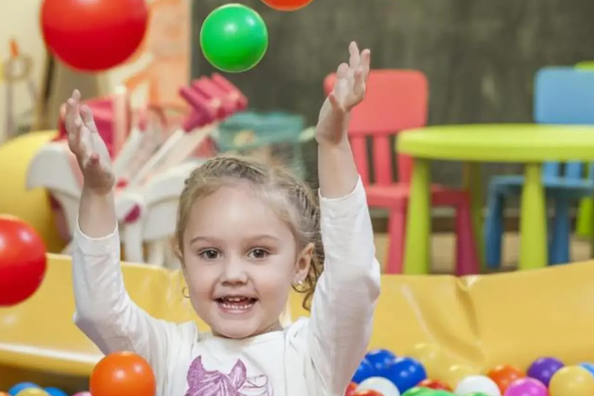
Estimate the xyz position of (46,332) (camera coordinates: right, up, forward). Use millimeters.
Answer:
(-407, -218, 2382)

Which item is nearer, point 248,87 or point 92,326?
point 92,326

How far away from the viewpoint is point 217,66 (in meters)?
1.60

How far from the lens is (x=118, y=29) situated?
148 cm

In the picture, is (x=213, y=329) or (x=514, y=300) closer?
(x=213, y=329)

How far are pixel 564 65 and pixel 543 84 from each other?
580 millimetres

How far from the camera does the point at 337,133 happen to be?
1343 mm

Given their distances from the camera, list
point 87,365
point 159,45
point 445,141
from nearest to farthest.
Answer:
1. point 87,365
2. point 445,141
3. point 159,45

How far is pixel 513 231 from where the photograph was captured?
5490mm

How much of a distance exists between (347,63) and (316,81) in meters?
3.99

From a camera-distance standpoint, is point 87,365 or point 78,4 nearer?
point 78,4

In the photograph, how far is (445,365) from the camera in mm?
2442

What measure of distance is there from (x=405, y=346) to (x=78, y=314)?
108 centimetres

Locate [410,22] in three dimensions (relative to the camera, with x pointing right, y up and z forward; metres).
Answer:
(0.41, 0.63, 5.32)

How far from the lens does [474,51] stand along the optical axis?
17.5ft

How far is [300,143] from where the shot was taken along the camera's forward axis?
4685 mm

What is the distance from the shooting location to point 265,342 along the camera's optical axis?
149 cm

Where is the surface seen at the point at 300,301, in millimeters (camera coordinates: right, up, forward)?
(5, -171, 2426)

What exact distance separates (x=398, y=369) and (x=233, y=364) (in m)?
0.84

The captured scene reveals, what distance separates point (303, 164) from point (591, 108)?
924 millimetres

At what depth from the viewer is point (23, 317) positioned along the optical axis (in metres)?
2.38

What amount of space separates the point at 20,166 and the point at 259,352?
2794 millimetres

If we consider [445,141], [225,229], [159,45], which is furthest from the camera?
[159,45]
